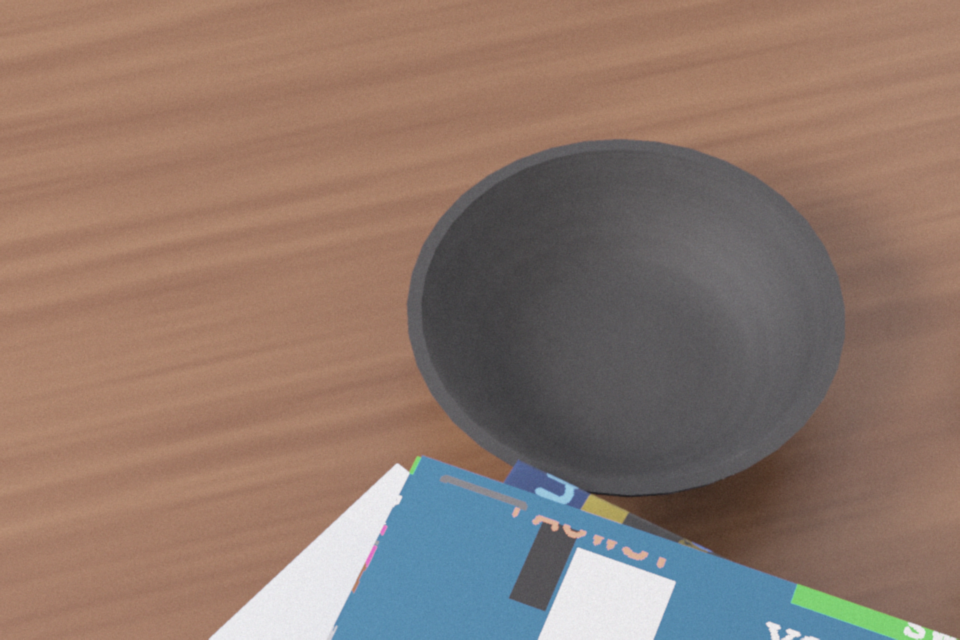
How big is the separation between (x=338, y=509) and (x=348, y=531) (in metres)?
0.055

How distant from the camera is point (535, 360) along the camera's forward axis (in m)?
0.419

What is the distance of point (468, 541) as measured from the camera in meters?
0.331

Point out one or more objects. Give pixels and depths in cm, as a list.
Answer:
- bowl (626, 316): 42.6 cm

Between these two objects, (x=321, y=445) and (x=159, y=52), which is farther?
(x=159, y=52)

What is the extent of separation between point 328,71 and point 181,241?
2.38 inches

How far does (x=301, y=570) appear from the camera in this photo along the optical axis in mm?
345

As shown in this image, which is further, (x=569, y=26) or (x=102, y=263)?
(x=569, y=26)

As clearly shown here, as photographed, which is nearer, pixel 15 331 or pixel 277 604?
pixel 277 604

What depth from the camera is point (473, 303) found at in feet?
1.376

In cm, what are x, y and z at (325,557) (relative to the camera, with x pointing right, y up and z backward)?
(-2.7, -4.2, -34.6)

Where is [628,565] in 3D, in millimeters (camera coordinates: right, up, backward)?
(25, -41, -327)

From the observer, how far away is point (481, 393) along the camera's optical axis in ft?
1.338

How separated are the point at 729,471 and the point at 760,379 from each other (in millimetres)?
38

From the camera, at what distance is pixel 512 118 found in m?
0.465

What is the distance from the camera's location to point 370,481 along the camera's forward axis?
0.407m

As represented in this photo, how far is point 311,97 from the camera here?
47.0 centimetres

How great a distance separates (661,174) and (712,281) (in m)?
0.026
